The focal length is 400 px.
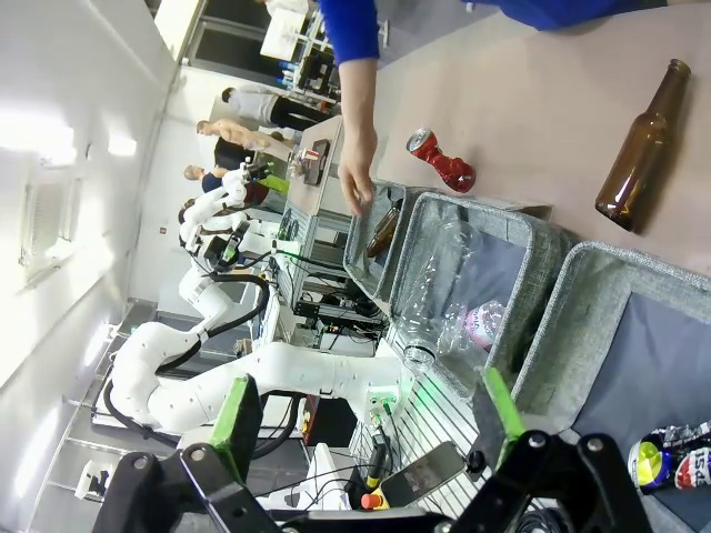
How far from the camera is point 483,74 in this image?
2.180ft

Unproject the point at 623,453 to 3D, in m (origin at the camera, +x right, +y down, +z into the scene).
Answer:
(0.263, 0.176, 0.305)

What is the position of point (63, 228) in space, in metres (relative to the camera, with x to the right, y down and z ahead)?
(-2.361, -0.372, 2.634)

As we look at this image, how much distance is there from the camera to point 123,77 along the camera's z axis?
10.336 feet

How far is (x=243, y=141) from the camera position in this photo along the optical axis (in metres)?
4.400

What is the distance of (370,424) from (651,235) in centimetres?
85.6

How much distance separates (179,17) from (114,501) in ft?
18.483

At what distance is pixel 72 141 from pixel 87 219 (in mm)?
857

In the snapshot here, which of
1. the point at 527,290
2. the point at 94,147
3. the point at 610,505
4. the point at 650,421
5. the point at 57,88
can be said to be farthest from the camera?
the point at 94,147

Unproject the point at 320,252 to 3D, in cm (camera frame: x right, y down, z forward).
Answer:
(-23.4, -14.2, 263.0)

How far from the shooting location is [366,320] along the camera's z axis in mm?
2546

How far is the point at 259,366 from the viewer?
34.71 inches

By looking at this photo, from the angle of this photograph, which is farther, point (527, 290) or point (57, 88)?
point (57, 88)

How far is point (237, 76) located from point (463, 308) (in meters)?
5.447

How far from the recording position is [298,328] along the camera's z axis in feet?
8.203

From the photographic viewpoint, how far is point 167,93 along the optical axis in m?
4.695

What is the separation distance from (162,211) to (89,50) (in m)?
2.986

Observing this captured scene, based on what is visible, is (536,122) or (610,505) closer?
(610,505)

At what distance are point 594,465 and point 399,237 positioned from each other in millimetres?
625

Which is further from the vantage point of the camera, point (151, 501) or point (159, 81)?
point (159, 81)

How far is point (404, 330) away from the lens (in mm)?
635

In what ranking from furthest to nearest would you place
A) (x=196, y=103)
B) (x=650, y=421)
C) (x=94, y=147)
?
(x=196, y=103)
(x=94, y=147)
(x=650, y=421)

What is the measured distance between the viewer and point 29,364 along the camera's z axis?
2.266 metres
